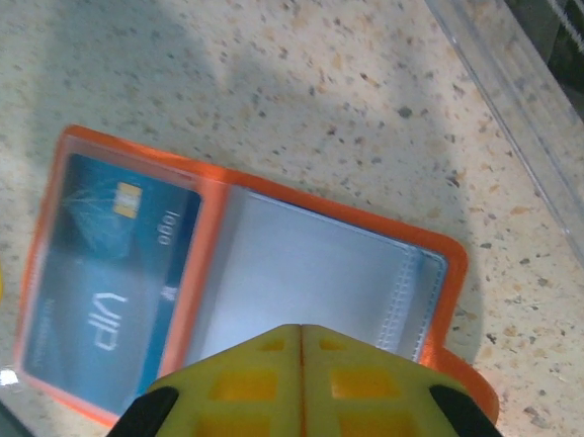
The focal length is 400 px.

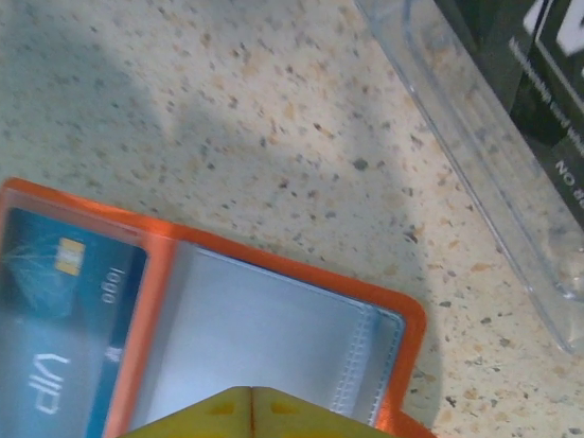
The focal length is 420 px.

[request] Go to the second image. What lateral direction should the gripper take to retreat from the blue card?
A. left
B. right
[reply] B
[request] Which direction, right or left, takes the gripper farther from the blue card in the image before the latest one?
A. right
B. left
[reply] A
